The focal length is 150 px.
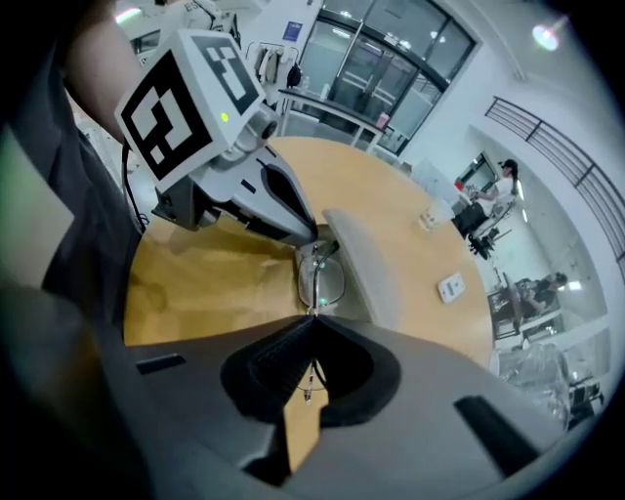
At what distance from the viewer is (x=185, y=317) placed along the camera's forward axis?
12.3 centimetres

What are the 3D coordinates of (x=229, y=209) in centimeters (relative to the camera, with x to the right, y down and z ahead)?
(-7.1, -3.0, 11.3)

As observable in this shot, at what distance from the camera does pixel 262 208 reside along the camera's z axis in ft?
0.37

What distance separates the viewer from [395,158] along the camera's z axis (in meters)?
3.68

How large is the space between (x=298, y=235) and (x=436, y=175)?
97.55 inches

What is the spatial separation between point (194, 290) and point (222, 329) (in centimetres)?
5.5

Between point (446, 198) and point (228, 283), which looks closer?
point (228, 283)

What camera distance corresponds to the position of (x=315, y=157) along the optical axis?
0.37 metres

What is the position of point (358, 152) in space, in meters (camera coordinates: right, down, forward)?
(0.173, -0.352, 0.501)

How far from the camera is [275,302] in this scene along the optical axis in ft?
0.54

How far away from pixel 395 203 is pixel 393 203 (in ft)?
0.05

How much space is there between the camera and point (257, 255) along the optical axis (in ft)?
0.61

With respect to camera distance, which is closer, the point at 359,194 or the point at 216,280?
the point at 216,280

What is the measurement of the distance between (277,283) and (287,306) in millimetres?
30

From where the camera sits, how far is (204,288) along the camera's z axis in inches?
5.71

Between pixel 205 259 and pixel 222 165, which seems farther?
pixel 205 259

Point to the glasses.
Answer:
[320,279]

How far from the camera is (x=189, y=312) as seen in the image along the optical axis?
12.7cm
